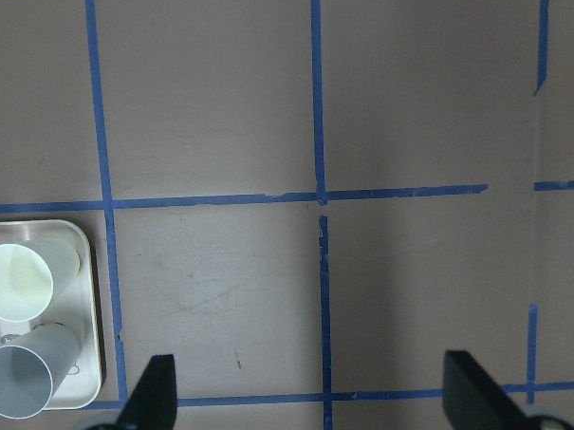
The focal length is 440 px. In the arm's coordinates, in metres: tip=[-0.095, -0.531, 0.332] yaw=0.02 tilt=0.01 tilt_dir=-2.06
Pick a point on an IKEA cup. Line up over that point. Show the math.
IKEA cup: pixel (20, 373)
Spot straight below the gripper: (285, 221)
Error right in the image ~ -0.279 m
Error up in the image ~ -0.150 m
Image right, in the arm's axes = (cos(yaw), sin(yaw)) = (cos(0.02), sin(0.02)) = (1.000, 0.020)
Image up, in the arm's axes = (-sin(yaw), cos(yaw)) = (-0.020, 1.000)
Move = error right * image right + error up * image up = -0.279 * (1.000, 0.020) + (-0.150) * (-0.020, 1.000) = (-0.276, -0.156) m
Target = tip + move = (-0.095, -0.531) + (-0.276, -0.156) = (-0.371, -0.687) m
Distance to move = sqrt((-0.276)**2 + (-0.156)**2) = 0.317 m
Lined up before the move (within 0.02 m)? 0.317 >= 0.02, so no
